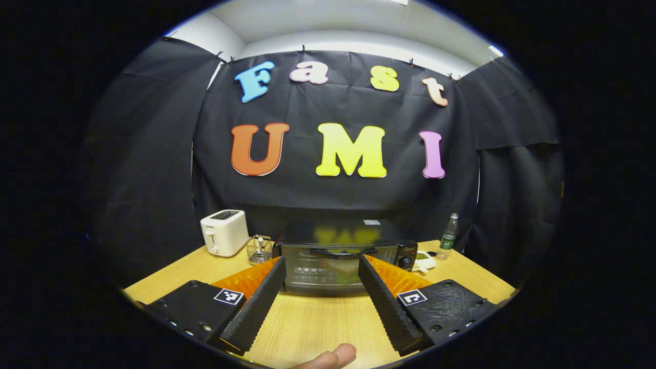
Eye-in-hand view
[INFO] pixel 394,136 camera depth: 0.722 metres
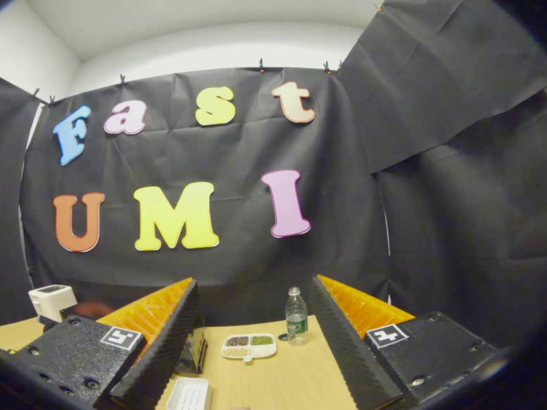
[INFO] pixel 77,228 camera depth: 0.750 metres
